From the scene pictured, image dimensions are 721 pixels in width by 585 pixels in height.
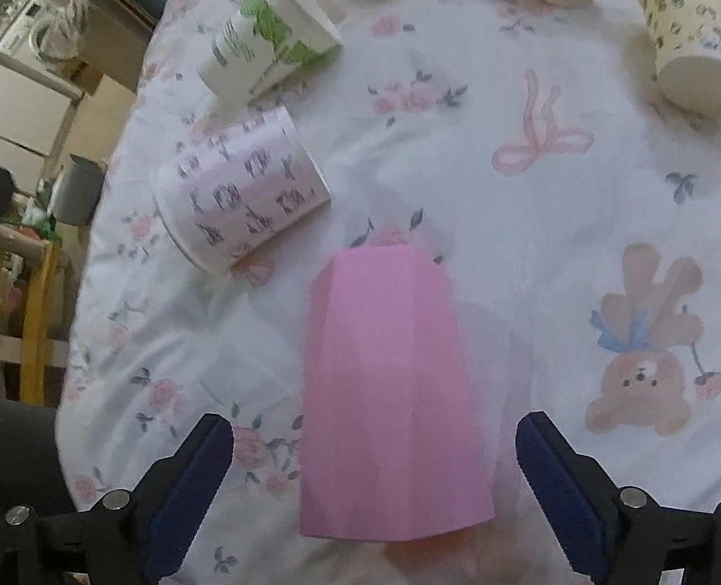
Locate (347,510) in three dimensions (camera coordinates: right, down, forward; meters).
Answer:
(-0.004, 0.061, 0.098)

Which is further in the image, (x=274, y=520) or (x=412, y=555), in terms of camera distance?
(x=274, y=520)

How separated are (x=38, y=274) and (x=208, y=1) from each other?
1332mm

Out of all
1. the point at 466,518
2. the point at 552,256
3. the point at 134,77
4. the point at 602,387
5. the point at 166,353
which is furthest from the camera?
the point at 134,77

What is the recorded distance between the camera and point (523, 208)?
0.162m

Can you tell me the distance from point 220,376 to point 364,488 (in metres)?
0.127

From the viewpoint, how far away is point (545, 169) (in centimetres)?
16.1

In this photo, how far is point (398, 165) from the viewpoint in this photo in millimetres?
195

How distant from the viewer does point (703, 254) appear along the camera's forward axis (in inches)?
4.79

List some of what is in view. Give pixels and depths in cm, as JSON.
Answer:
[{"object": "pink faceted cup", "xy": [393, 398], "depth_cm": 11.2}, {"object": "bed", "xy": [615, 218], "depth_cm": 14.3}]

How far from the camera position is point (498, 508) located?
12.9cm

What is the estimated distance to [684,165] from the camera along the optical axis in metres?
0.133

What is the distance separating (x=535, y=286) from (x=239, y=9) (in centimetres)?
24.0

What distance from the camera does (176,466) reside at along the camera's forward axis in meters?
0.084

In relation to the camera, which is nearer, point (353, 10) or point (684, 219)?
point (684, 219)

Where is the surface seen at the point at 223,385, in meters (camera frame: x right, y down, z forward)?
(-0.074, 0.049, 0.198)

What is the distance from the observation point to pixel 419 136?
0.194 m

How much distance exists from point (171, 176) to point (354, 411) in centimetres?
13.5
